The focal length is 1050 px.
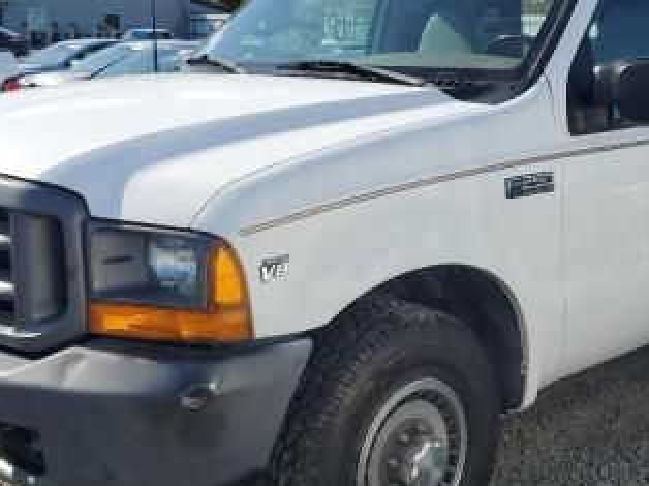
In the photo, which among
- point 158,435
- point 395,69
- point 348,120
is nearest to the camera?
point 158,435

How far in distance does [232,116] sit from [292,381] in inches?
31.2

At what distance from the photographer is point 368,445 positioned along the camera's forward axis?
2810 mm

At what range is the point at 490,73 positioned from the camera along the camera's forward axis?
3369 millimetres

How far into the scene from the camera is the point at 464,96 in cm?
321

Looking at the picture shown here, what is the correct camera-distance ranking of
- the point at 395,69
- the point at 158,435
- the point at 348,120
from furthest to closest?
the point at 395,69 → the point at 348,120 → the point at 158,435

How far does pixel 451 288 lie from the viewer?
128 inches

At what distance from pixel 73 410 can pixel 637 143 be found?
6.92 feet

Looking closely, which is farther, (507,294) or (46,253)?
(507,294)

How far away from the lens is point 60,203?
251 centimetres

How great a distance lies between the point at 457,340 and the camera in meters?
2.96

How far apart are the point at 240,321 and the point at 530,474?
1859 mm

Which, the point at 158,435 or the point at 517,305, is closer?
the point at 158,435

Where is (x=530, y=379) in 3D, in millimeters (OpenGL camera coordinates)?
(652, -432, -3281)

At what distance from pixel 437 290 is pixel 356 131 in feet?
2.12

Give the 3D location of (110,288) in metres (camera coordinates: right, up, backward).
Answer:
(-0.51, -0.11, -2.51)

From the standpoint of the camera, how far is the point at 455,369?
2.97 m

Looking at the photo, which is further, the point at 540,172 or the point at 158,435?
the point at 540,172

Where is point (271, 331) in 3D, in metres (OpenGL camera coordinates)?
(-0.13, -0.21, -2.52)

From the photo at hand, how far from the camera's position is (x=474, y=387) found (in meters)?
3.05

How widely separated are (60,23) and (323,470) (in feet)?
169

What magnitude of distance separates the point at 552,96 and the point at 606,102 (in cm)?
18

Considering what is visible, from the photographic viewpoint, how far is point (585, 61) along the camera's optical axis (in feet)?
11.2
